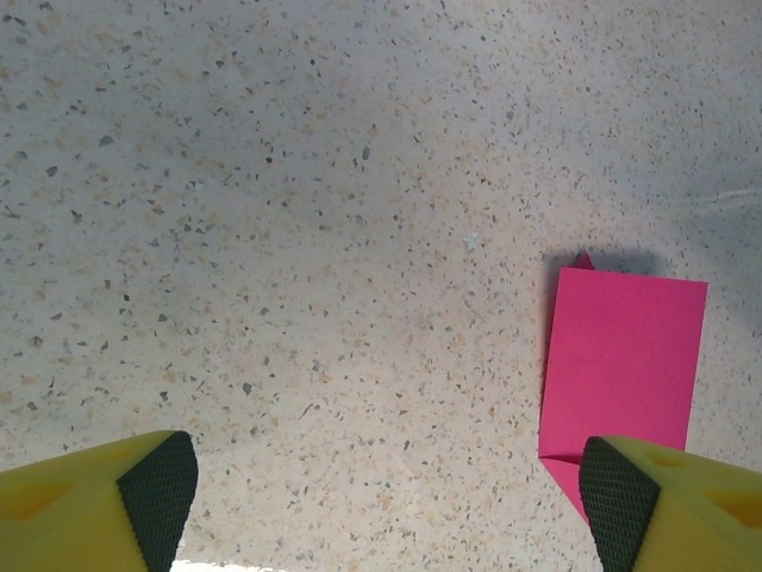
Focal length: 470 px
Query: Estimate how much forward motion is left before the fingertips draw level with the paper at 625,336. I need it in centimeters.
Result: The along-axis distance from the fingertips to the paper at 625,336 works out to 13.7 cm.
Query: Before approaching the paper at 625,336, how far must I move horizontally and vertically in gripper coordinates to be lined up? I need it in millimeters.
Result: The in-plane displacement from the gripper axis to the paper at 625,336 amounts to 124 mm right and 60 mm down.
